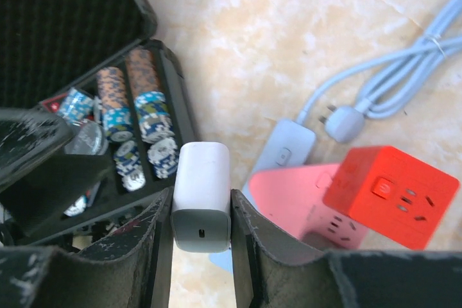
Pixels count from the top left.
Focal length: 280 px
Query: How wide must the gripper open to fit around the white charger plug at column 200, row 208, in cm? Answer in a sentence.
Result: The span of the white charger plug at column 200, row 208 from edge to edge is 2.5 cm.
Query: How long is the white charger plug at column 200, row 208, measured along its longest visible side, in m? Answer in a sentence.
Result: From one end to the other, the white charger plug at column 200, row 208 is roughly 0.055 m.
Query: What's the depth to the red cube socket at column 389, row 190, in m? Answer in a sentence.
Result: In camera coordinates, the red cube socket at column 389, row 190 has a depth of 0.192 m.
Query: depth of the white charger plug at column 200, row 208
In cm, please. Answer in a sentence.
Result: The estimated depth of the white charger plug at column 200, row 208 from the camera is 11.7 cm.
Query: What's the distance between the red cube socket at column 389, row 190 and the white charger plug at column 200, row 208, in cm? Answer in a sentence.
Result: The vector from the red cube socket at column 389, row 190 to the white charger plug at column 200, row 208 has a length of 14.9 cm.
